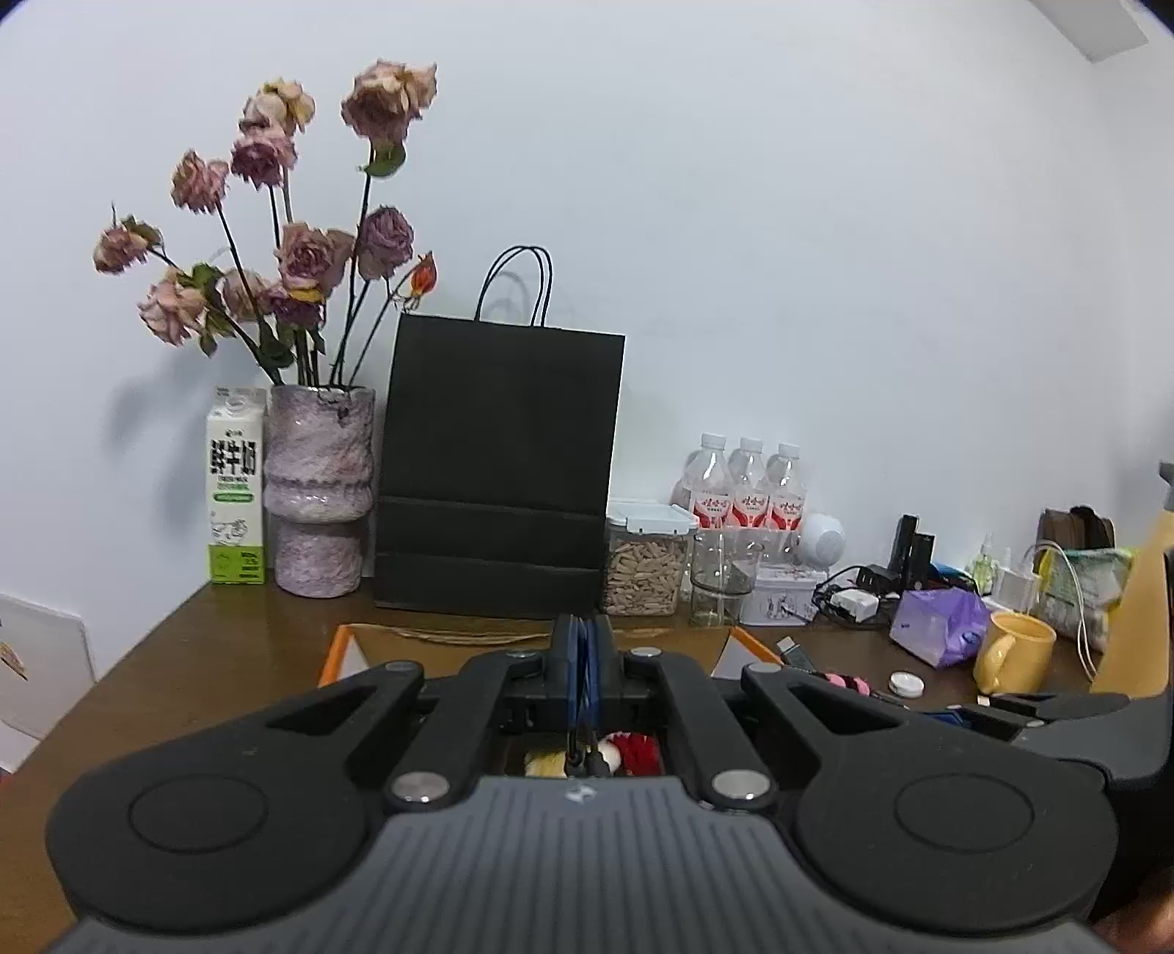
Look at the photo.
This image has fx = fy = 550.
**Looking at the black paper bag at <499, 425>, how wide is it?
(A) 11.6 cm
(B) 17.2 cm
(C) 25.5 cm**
C

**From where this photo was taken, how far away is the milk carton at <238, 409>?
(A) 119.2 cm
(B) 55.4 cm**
B

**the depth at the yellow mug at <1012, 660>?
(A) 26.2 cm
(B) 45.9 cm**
B

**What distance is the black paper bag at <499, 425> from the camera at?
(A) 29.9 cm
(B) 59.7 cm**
B

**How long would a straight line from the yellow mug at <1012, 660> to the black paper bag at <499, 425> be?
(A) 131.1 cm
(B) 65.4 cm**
B

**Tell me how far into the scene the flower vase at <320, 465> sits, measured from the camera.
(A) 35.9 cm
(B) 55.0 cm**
B

